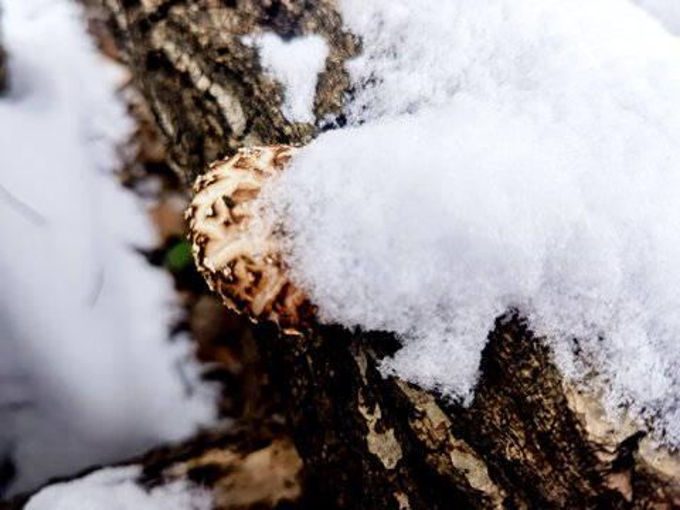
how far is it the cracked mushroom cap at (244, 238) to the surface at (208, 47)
10.0 cm
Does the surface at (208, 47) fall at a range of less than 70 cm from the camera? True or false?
true
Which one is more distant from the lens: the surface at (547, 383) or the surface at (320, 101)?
the surface at (320, 101)
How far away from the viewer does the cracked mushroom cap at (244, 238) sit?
20.9 cm
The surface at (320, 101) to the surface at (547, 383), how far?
12.0 cm
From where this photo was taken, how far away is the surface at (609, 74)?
22.5 cm
